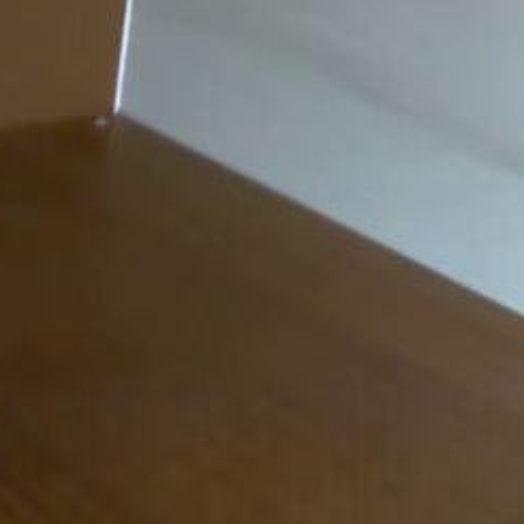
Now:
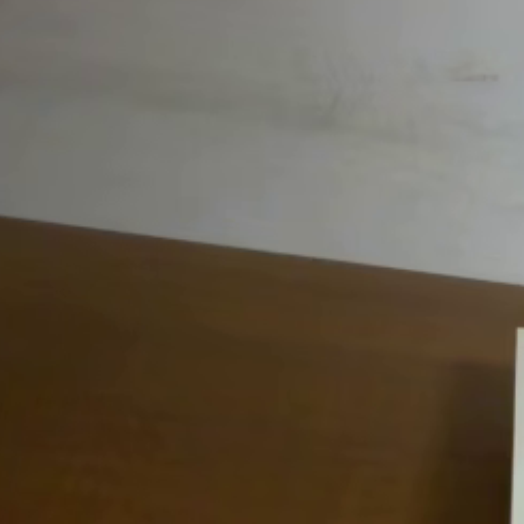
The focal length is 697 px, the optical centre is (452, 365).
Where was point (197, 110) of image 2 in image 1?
[406, 119]
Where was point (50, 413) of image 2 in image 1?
[196, 369]
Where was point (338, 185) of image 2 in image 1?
[510, 228]
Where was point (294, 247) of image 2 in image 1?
[447, 269]
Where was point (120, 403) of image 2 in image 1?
[258, 379]
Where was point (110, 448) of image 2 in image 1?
[239, 422]
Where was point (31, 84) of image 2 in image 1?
[268, 49]
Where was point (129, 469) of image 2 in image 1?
[250, 450]
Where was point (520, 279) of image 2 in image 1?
out of view
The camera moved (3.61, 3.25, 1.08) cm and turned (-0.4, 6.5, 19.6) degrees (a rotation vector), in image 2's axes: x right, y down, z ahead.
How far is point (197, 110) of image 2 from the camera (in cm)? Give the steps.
Same point in image 1: (406, 119)
Lens distortion: small
With the camera's turn undone = (406, 119) rotated by (0.4, -6.5, -19.6) degrees = (244, 152)
Parallax in x = 244 - 197 = 47 px
Pixels from centre = 244 - 452 = -208 px
Depth = (focal length * move right - pixels from centre * move ahead) / parallax = (697 * 3.61 - (-208) * 1.08) / 47 = (2516.17 - (-224.64)) / 47 = 2740.81 / 47 = 58.3 cm
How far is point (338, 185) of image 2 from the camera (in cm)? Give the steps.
Same point in image 1: (510, 228)
Lens distortion: small
With the camera's turn undone = (510, 228) rotated by (0.4, -6.5, -19.6) degrees = (382, 225)
Parallax in x = 382 - 338 = 44 px
Pixels from centre = 382 - 452 = -70 px
Depth = (focal length * move right - pixels from centre * move ahead) / parallax = (697 * 3.61 - (-70) * 1.08) / 44 = (2516.17 - (-75.6)) / 44 = 2591.77 / 44 = 58.9 cm
